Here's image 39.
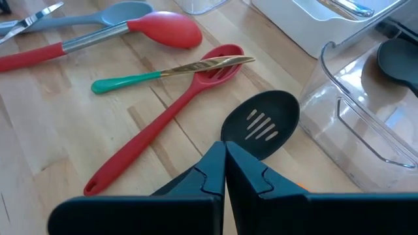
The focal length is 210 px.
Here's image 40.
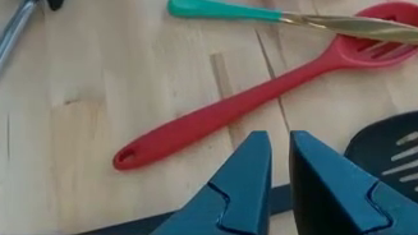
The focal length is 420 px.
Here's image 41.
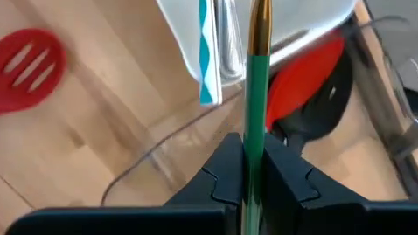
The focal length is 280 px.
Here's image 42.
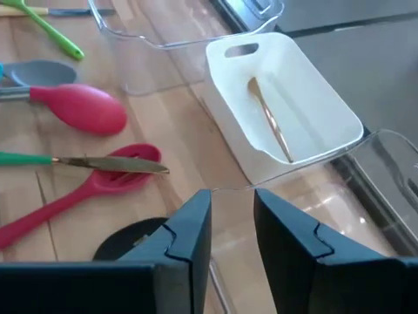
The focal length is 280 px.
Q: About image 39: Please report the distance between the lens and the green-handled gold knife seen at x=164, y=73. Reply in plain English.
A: I'd say 299 mm.
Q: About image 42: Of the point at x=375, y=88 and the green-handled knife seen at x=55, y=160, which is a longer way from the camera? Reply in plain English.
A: It would be the point at x=375, y=88.
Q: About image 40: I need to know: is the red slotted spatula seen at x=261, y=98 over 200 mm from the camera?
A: yes
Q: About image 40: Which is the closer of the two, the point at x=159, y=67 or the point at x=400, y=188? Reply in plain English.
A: The point at x=400, y=188.
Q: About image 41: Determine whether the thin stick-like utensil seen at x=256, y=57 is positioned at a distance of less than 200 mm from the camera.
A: yes
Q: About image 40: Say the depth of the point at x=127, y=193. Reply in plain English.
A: 313 mm or so.
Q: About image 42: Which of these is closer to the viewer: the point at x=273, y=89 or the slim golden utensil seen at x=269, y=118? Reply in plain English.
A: Looks like the slim golden utensil seen at x=269, y=118.
